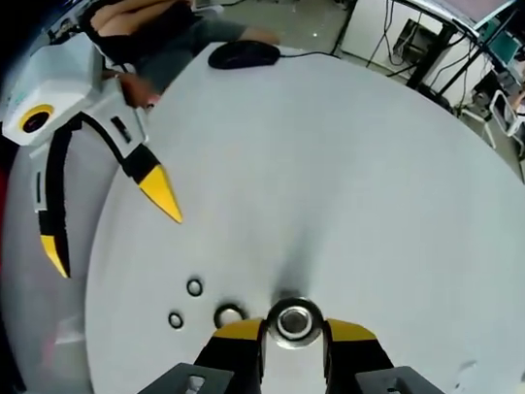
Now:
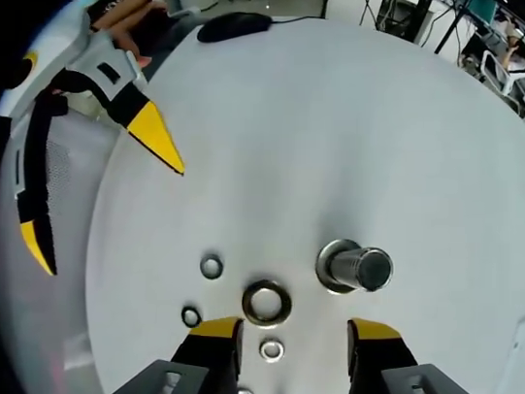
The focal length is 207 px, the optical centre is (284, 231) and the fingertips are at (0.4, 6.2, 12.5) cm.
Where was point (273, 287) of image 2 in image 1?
[237, 310]
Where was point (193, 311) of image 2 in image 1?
[177, 317]
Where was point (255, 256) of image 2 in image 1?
[229, 283]
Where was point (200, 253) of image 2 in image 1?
[187, 276]
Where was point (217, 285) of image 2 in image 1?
[197, 301]
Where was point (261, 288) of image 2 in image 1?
[229, 309]
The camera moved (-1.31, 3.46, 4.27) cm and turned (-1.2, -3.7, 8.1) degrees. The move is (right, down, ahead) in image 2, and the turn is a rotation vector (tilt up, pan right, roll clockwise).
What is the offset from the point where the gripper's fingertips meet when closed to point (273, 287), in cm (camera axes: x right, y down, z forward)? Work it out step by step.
Match in image 1: (237, 310)
Lens distortion: too large to triangulate
Estimated depth ≈ 13.9 cm
Right of the camera ≈ -0.8 cm
Down from the camera ≈ 3.9 cm
Offset = (right, down, depth) - fingertips = (-0.8, 3.9, 13.9) - (0.4, 6.2, 12.5) = (-1.2, -2.3, 1.4) cm
Between the fingers? no
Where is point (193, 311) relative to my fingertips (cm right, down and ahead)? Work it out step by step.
Match in image 1: (177, 317)
Lens distortion: too large to triangulate
Estimated depth ≈ 13.8 cm
Right of the camera ≈ -6.9 cm
Down from the camera ≈ 6.1 cm
Offset = (right, down, depth) - fingertips = (-6.9, 6.1, 13.8) - (0.4, 6.2, 12.5) = (-7.3, -0.1, 1.3) cm
Between the fingers? no
